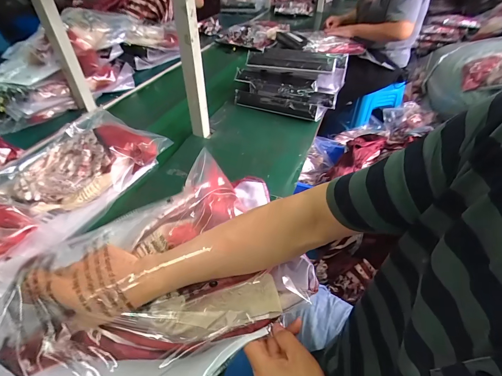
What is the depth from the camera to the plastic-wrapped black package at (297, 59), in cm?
91.5
